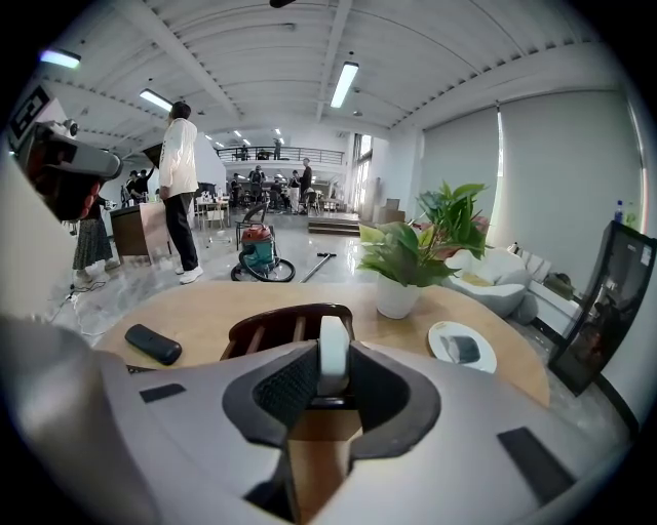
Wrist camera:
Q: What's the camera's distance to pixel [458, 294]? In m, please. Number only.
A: 0.43
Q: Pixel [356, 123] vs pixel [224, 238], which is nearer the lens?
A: pixel [224, 238]
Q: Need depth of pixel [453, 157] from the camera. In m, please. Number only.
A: 1.86
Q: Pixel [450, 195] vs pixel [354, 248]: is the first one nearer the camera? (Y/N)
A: Y
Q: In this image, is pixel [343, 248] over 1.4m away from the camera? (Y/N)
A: Y
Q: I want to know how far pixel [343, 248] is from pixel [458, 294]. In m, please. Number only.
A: 2.08
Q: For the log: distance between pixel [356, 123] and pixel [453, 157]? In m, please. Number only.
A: 2.43
